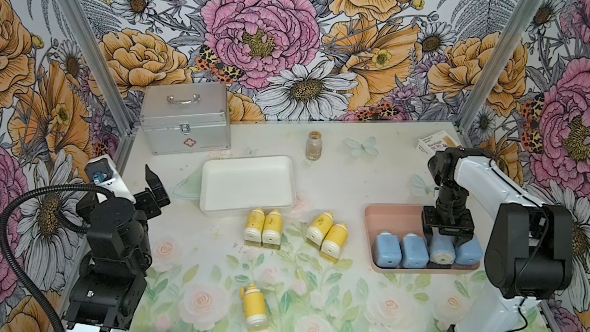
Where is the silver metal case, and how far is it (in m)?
(174, 118), 1.058 m
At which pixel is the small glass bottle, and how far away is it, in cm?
(313, 145), 111.1 cm
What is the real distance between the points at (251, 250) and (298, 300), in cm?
17.9
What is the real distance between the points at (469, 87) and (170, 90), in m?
0.984
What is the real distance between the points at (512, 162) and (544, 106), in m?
0.192
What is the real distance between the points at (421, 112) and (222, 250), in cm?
82.7
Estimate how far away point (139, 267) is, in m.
0.539
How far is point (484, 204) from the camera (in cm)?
60.5
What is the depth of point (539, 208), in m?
0.522
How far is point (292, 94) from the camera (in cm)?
119.0
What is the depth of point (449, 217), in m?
0.778
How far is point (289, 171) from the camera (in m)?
1.102
